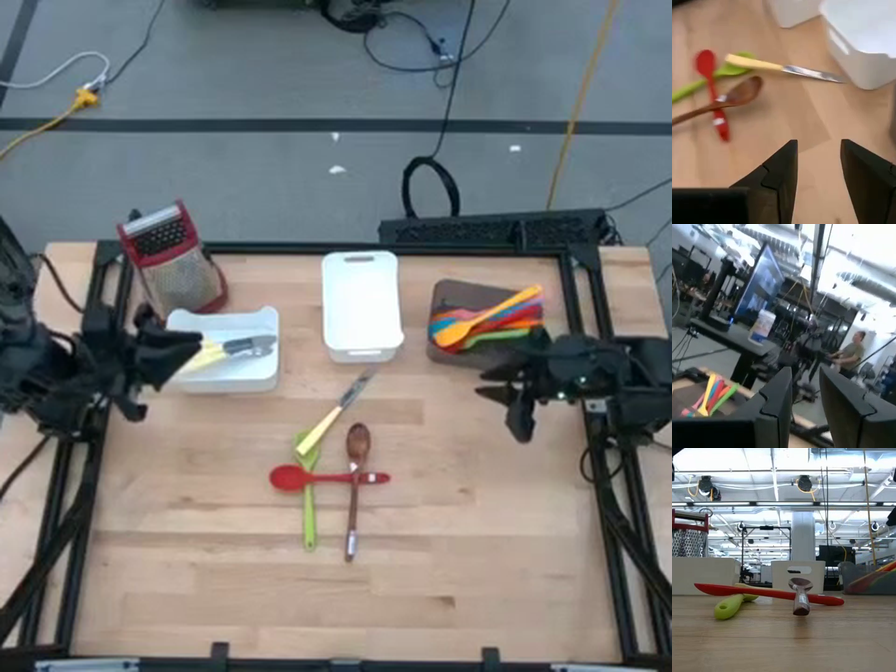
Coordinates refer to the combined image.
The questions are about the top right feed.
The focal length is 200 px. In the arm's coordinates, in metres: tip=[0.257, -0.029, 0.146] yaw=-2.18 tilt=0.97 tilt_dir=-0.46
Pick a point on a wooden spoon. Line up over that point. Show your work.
Wooden spoon: pixel (717, 106)
Spot straight below the gripper: (836, 204)
Offset right in the picture ≈ -0.169 m
Offset up in the picture ≈ 0.143 m
Picture right, in the arm's axes = (cos(yaw), sin(yaw)) = (cos(-2.18), sin(-2.18)) = (-0.572, -0.820)
Picture up, in the arm's axes = (-sin(yaw), cos(yaw)) = (0.820, -0.572)
Move = offset right × picture right + offset up × picture up = -0.169 × (-0.572, -0.820) + 0.143 × (0.820, -0.572) = (0.214, 0.057) m
Goal = tip + move = (0.257, -0.029) + (0.214, 0.057) = (0.471, 0.028) m
Distance to move = √(0.214² + 0.057²) = 0.221 m
Lined up to begin with (within 0.02 m)? 0.221 ≥ 0.02, so no
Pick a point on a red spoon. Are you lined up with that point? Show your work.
Red spoon: pixel (706, 63)
Spot straight below the gripper: (836, 204)
Offset right in the picture ≈ -0.215 m
Offset up in the picture ≈ 0.245 m
Picture right, in the arm's axes = (cos(yaw), sin(yaw)) = (cos(-2.18), sin(-2.18)) = (-0.572, -0.820)
Picture up, in the arm's axes = (-sin(yaw), cos(yaw)) = (0.820, -0.572)
Move = offset right × picture right + offset up × picture up = -0.215 × (-0.572, -0.820) + 0.245 × (0.820, -0.572) = (0.324, 0.036) m
Goal = tip + move = (0.257, -0.029) + (0.324, 0.036) = (0.581, 0.007) m
Distance to move = √(0.324² + 0.036²) = 0.326 m
Lined up (within 0.02 m)? 0.326 ≥ 0.02, so no
